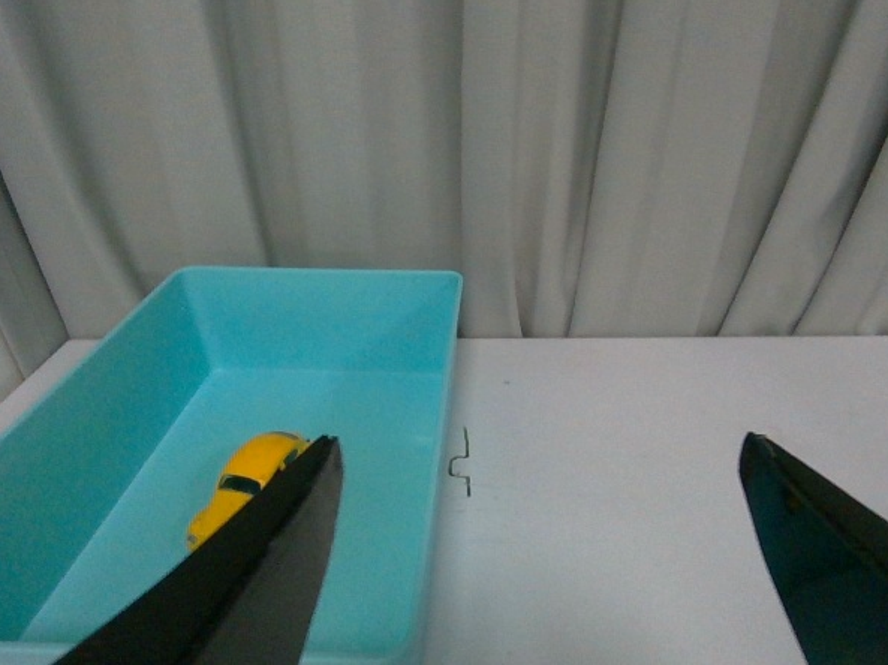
Q: Must the jaws be moved left so they line up with the yellow beetle toy at column 241, row 480?
A: yes
Q: How much more forward travel do the fingers need to be level with the yellow beetle toy at column 241, row 480? A rough figure will do.
A: 0.20m
Q: In image space from the wrist cam, does the gripper go up or down toward the yellow beetle toy at column 241, row 480?
A: down
